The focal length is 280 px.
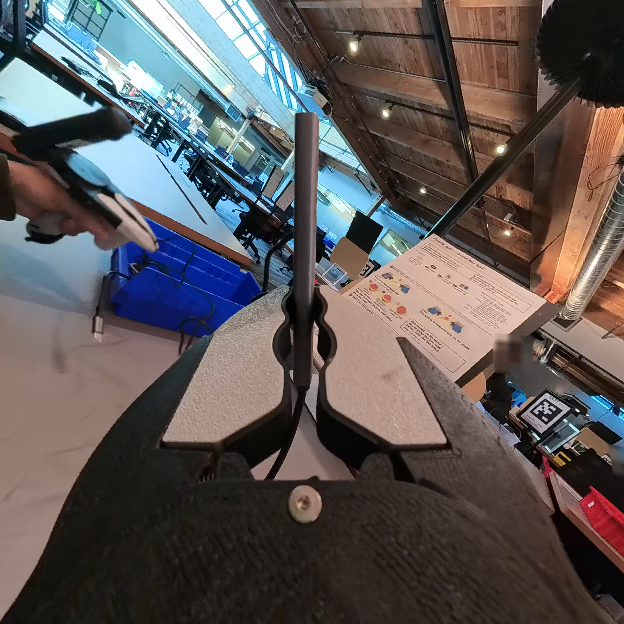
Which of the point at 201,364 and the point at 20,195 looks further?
the point at 20,195

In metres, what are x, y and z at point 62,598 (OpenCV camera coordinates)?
(-0.036, 0.041, 0.040)

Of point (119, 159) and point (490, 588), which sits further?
point (119, 159)

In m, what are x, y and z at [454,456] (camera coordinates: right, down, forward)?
(0.031, 0.031, 0.063)

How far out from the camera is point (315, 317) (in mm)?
125

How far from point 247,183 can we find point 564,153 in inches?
160.70

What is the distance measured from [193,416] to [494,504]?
0.066 meters

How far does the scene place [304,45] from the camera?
4477 mm

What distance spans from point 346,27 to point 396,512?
18.780 ft

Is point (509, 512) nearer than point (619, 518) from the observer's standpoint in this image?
Yes

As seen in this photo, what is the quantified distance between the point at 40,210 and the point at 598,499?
2.205 meters

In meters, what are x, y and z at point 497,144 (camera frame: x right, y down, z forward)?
(2.597, -2.367, 4.011)

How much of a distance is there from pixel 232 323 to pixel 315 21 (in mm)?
6081

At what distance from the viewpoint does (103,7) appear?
448.6 centimetres

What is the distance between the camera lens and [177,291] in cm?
44.5

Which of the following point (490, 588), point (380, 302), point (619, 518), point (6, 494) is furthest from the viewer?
point (619, 518)

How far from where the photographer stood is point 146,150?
1455 millimetres

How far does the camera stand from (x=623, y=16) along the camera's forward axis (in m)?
0.722

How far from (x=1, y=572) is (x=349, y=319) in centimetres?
28.5

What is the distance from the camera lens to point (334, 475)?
493 millimetres

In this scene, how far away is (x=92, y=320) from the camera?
39.4 centimetres

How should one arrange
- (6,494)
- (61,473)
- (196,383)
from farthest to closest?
(61,473), (6,494), (196,383)

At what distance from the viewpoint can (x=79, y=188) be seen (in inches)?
12.87
